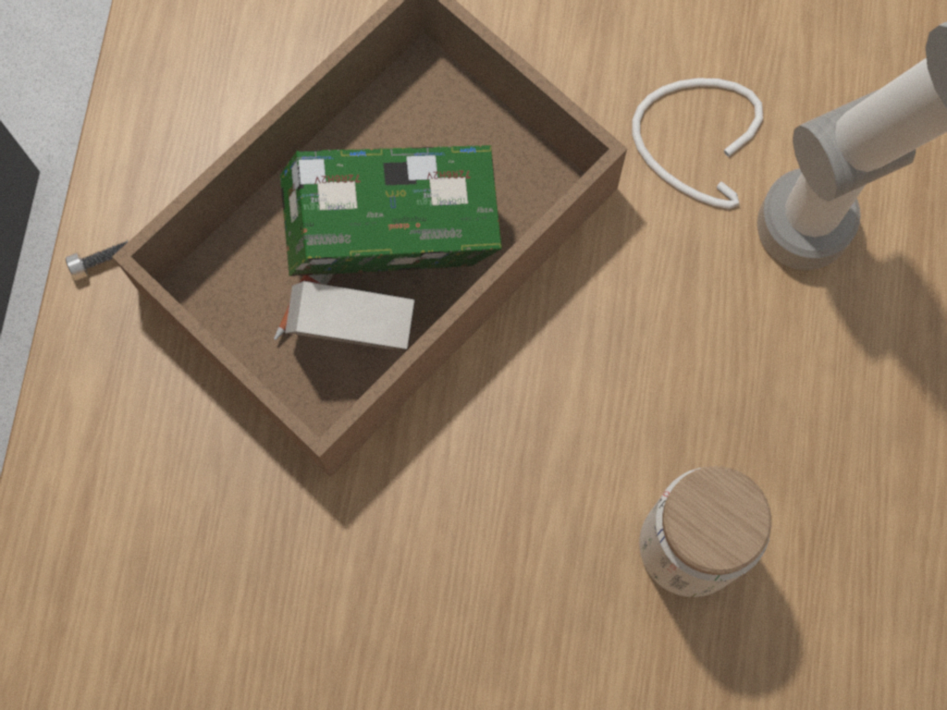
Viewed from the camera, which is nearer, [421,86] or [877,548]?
[877,548]

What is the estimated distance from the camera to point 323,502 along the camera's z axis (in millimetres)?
1019

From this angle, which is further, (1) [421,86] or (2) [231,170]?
(1) [421,86]

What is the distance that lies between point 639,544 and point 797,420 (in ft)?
0.480

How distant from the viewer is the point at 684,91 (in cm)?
109.9

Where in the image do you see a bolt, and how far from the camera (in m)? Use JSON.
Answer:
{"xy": [91, 261], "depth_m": 1.053}

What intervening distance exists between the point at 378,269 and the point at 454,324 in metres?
0.083

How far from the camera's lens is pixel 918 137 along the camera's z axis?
80.9cm

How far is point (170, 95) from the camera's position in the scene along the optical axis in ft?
3.609

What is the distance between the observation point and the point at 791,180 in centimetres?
104.2

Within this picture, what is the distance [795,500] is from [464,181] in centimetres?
32.0

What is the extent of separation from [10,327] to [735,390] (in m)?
1.163

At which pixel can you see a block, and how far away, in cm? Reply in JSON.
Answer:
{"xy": [350, 315], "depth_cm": 98.3}

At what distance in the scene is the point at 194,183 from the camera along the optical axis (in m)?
1.001

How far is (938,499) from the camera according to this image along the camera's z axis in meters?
1.017

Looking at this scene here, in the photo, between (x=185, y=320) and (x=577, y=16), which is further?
(x=577, y=16)

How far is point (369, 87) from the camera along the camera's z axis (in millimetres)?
1098

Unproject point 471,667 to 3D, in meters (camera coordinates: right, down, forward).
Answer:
(-0.002, 0.213, 0.989)

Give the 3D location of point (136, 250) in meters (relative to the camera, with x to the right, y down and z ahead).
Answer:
(-0.229, -0.071, 0.989)
